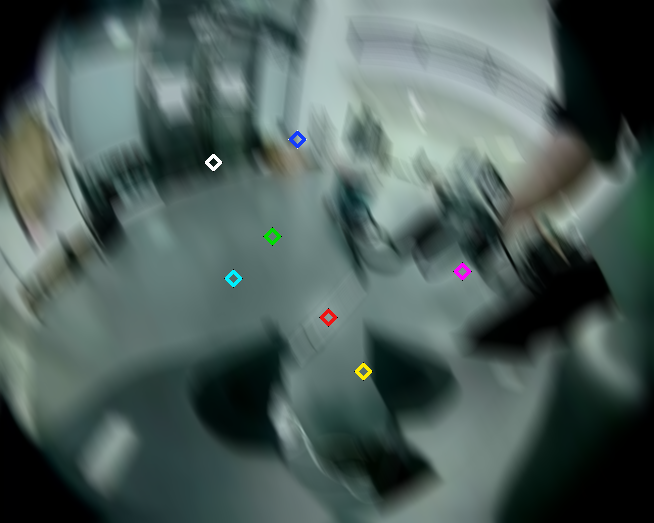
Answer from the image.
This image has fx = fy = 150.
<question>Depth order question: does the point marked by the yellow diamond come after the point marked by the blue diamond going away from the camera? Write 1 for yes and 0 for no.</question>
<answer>0</answer>
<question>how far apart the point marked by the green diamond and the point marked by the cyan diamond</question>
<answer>~43.0 cm.</answer>
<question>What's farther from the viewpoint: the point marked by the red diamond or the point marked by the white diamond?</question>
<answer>The point marked by the white diamond.</answer>
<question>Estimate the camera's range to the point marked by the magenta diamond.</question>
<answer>~123.4 cm.</answer>
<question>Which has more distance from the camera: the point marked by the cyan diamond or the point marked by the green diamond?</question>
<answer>The point marked by the green diamond.</answer>
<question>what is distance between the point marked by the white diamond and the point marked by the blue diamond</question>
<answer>~160.6 cm.</answer>
